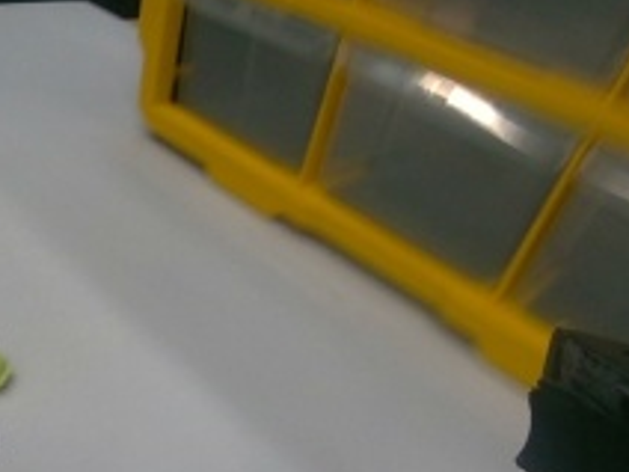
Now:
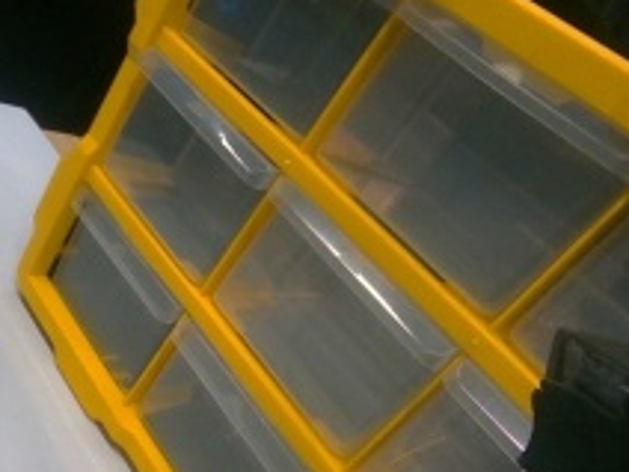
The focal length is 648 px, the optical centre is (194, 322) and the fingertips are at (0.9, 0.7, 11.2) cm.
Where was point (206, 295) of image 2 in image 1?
[362, 0]
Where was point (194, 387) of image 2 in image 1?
[382, 116]
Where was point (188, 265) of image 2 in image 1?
out of view
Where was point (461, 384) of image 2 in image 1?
out of view
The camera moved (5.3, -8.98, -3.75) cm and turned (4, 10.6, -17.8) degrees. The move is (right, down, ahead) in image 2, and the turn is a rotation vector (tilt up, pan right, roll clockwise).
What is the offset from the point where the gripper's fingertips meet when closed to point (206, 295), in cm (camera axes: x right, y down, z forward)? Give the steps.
Same point in image 1: (362, 0)
Lens distortion: small
Corrected for the turn = (362, 0) rotated by (-4, -10.6, 17.8) degrees = (314, 110)
Disparity in y = 110 - 295 = -185 px
Pixels from centre = 110 - 322 = -212 px
Depth = (focal length · move down - pixels from centre · move ahead) / disparity = (648 · (-8.98) - (-212) · (-3.75)) / (-185) = (-5819.04 - 795) / (-185) = -6614.04 / (-185) = 35.8 cm
Right of the camera = (x - centre x) · depth / focal length = (206 - 194) · 35.8 / 648 = 0.7 cm
Down from the camera = (y - centre y) · depth / focal length = (295 - 322) · 35.8 / 648 = -1.5 cm
From the fingertips = (right, down, depth) - fingertips = (0.7, -1.5, 35.8) - (0.9, 0.7, 11.2) = (-0.2, -2.2, 24.6) cm
If I closed now, would that point be between the fingertips? no
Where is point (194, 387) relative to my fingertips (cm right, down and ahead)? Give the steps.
Same point in image 1: (382, 116)
Lens distortion: small
Corrected for the turn = (382, 116) rotated by (-4, -10.6, 17.8) degrees = (300, 217)
Disparity in y = 217 - 387 = -170 px
Pixels from centre = 217 - 322 = -105 px
Depth = (focal length · move down - pixels from centre · move ahead) / disparity = (648 · (-8.98) - (-105) · (-3.75)) / (-170) = (-5819.04 - 393.75) / (-170) = -6212.79 / (-170) = 36.5 cm
Right of the camera = (x - centre x) · depth / focal length = (194 - 194) · 36.5 / 648 = 0.0 cm
Down from the camera = (y - centre y) · depth / focal length = (387 - 322) · 36.5 / 648 = 3.7 cm
From the fingertips = (right, down, depth) - fingertips = (0.0, 3.7, 36.5) - (0.9, 0.7, 11.2) = (-0.9, 3.0, 25.3) cm
If I closed now, would that point be between the fingertips? no
